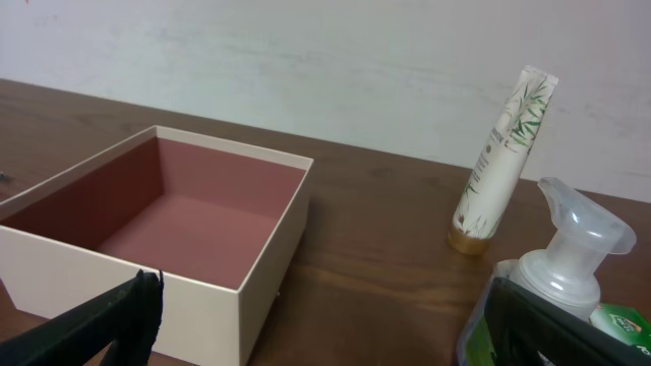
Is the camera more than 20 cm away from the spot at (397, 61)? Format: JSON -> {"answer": true}
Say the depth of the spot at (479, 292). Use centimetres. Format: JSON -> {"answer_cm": 33.4}
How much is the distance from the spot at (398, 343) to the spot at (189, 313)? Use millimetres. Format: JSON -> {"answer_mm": 169}
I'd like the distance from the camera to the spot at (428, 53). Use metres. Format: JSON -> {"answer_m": 0.510}
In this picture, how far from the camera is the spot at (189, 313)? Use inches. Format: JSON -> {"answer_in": 8.4}
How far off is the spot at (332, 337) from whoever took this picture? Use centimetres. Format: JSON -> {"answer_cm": 27.3}
